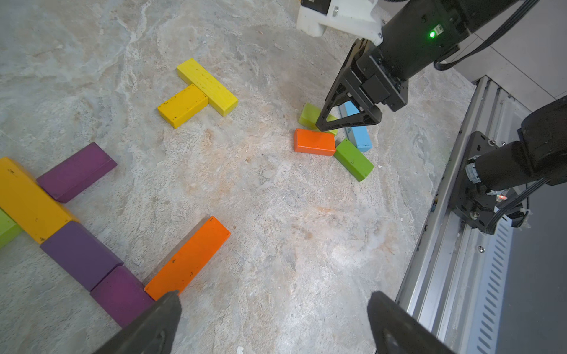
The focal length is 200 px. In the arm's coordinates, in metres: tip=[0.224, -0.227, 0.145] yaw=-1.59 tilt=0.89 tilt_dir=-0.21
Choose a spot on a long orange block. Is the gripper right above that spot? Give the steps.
Long orange block: at (189, 255)
Going straight down, the gripper lands at: (247, 285)
Error right in the image ≈ -0.061 m
Error up in the image ≈ 0.026 m
Image right, in the arm's axes = (cos(yaw), sin(yaw)) = (cos(-1.59), sin(-1.59)) = (-0.019, -1.000)
Image up, in the arm's axes = (-sin(yaw), cos(yaw)) = (1.000, -0.019)
Move = error right × image right + error up × image up = -0.061 × (-0.019, -1.000) + 0.026 × (1.000, -0.019) = (0.027, 0.061) m
Target = tip + move = (0.224, -0.227) + (0.027, 0.061) = (0.251, -0.166) m
Distance to move = √(0.027² + 0.061²) = 0.067 m
Lined up (within 0.02 m)? 0.067 ≥ 0.02, so no
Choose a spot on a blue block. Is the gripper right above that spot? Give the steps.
Blue block: at (358, 134)
Going straight down, the gripper lands at: (247, 285)
Error right in the image ≈ 0.159 m
Error up in the image ≈ 0.197 m
Image right, in the arm's axes = (cos(yaw), sin(yaw)) = (cos(-1.59), sin(-1.59)) = (-0.019, -1.000)
Image up, in the arm's axes = (-sin(yaw), cos(yaw)) = (1.000, -0.019)
Move = error right × image right + error up × image up = 0.159 × (-0.019, -1.000) + 0.197 × (1.000, -0.019) = (0.194, -0.163) m
Target = tip + move = (0.224, -0.227) + (0.194, -0.163) = (0.418, -0.390) m
Distance to move = √(0.194² + (-0.163)²) = 0.253 m
Lined up (within 0.02 m)? 0.253 ≥ 0.02, so no
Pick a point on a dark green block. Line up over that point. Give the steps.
Dark green block: at (353, 159)
Going straight down, the gripper lands at: (247, 285)
Error right in the image ≈ 0.145 m
Error up in the image ≈ 0.156 m
Image right, in the arm's axes = (cos(yaw), sin(yaw)) = (cos(-1.59), sin(-1.59)) = (-0.019, -1.000)
Image up, in the arm's axes = (-sin(yaw), cos(yaw)) = (1.000, -0.019)
Move = error right × image right + error up × image up = 0.145 × (-0.019, -1.000) + 0.156 × (1.000, -0.019) = (0.153, -0.148) m
Target = tip + move = (0.224, -0.227) + (0.153, -0.148) = (0.377, -0.375) m
Distance to move = √(0.153² + (-0.148)²) = 0.213 m
Lined up already (within 0.02 m)? 0.213 ≥ 0.02, so no
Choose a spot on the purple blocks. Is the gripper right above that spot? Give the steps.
Purple blocks: at (76, 172)
Going straight down, the gripper lands at: (247, 285)
Error right in the image ≈ -0.178 m
Error up in the image ≈ 0.100 m
Image right, in the arm's axes = (cos(yaw), sin(yaw)) = (cos(-1.59), sin(-1.59)) = (-0.019, -1.000)
Image up, in the arm's axes = (-sin(yaw), cos(yaw)) = (1.000, -0.019)
Move = error right × image right + error up × image up = -0.178 × (-0.019, -1.000) + 0.100 × (1.000, -0.019) = (0.103, 0.176) m
Target = tip + move = (0.224, -0.227) + (0.103, 0.176) = (0.327, -0.051) m
Distance to move = √(0.103² + 0.176²) = 0.204 m
Lined up (within 0.02 m)? 0.204 ≥ 0.02, so no
